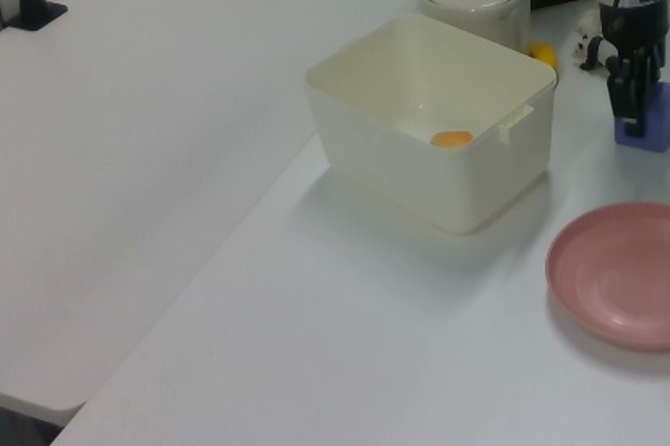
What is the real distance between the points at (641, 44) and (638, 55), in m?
0.020
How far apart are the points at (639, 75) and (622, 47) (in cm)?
4.5
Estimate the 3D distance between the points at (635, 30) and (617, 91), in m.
0.070
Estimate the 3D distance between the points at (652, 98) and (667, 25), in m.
0.132
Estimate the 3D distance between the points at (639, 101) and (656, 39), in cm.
7.8
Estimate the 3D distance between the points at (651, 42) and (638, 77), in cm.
4.9
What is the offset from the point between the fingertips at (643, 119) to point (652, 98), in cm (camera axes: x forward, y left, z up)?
1.2, -1.4, 2.5
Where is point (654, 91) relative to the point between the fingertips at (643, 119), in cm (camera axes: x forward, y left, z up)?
0.5, -1.4, 3.3
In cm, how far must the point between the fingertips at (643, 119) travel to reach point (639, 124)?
4.1
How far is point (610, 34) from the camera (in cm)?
107.8
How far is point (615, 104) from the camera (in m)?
1.095
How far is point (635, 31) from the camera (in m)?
1.059
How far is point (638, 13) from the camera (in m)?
1.046
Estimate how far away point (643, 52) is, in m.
1.100
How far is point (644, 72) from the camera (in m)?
1.100
